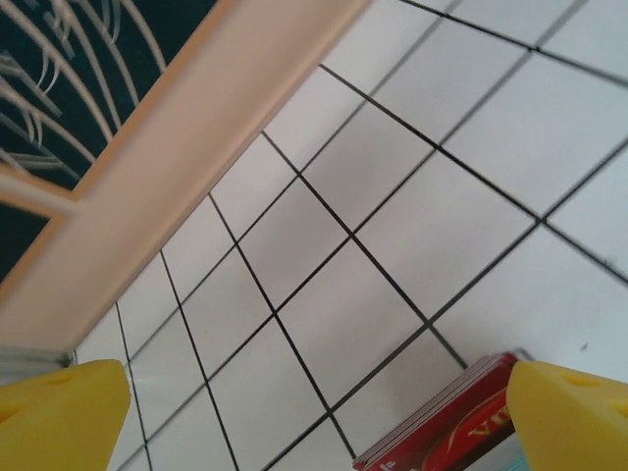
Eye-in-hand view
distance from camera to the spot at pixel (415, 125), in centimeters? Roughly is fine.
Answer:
33 centimeters.
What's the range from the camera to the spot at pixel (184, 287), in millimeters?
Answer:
438 millimeters.
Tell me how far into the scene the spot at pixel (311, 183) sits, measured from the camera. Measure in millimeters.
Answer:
379 millimeters.
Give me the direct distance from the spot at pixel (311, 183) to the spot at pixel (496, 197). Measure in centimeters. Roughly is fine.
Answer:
17 centimeters.
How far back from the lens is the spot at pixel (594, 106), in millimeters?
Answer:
253 millimeters.
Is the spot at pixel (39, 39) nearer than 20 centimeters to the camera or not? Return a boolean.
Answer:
False
